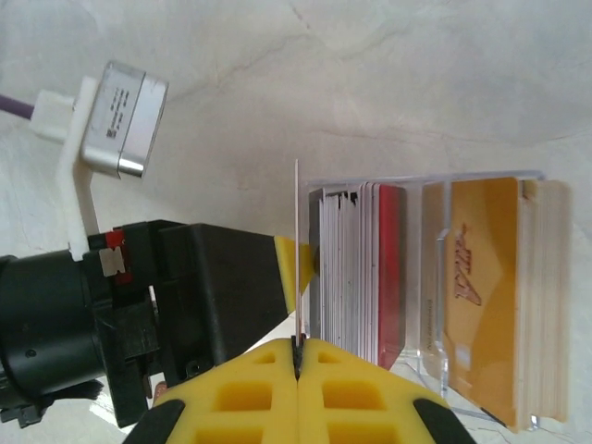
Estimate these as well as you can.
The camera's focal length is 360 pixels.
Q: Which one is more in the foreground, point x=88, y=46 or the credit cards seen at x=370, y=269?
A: the credit cards seen at x=370, y=269
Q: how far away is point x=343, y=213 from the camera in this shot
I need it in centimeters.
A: 16.9 centimeters
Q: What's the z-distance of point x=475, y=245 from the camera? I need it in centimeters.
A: 14.5 centimeters
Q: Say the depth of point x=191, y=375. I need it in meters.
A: 0.144 meters
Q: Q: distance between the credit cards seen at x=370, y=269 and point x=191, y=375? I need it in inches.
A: 3.5 inches
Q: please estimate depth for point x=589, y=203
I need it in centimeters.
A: 18.5 centimeters
